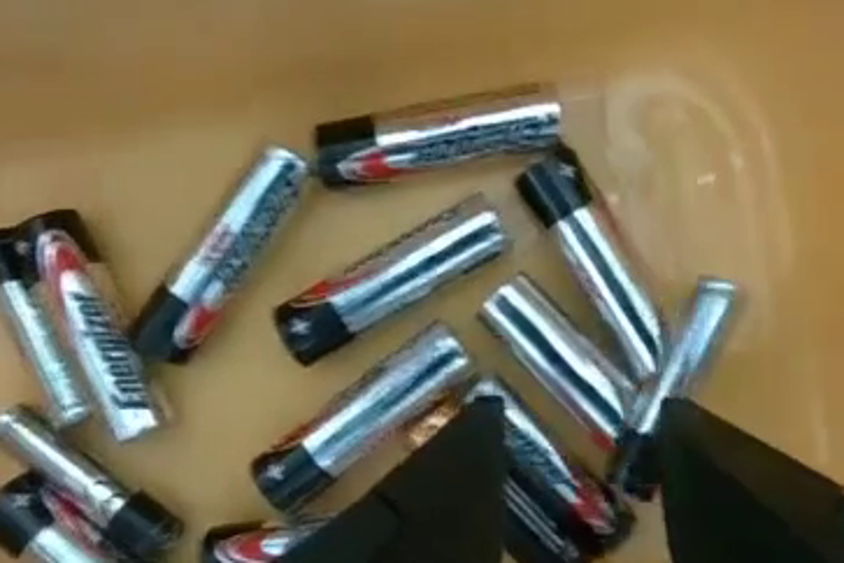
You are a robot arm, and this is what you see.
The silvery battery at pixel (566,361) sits 6 in from the camera.
